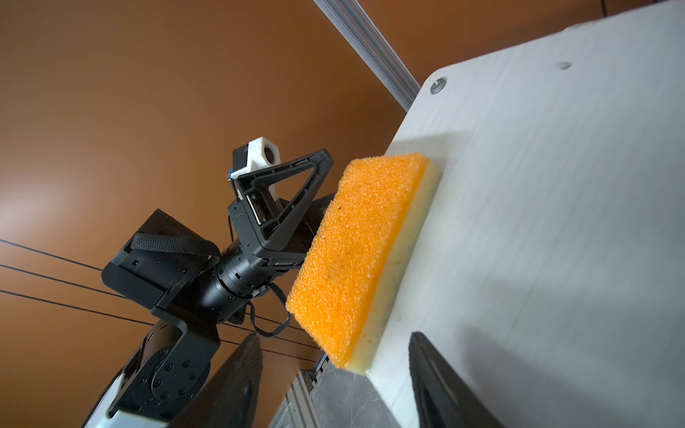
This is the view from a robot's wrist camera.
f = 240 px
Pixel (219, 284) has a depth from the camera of twenty-three centimetres.
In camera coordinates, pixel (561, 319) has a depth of eight centimetres.
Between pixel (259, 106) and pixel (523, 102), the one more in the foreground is pixel (523, 102).
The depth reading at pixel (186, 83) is forty-one centimetres.
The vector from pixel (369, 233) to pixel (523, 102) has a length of ten centimetres.
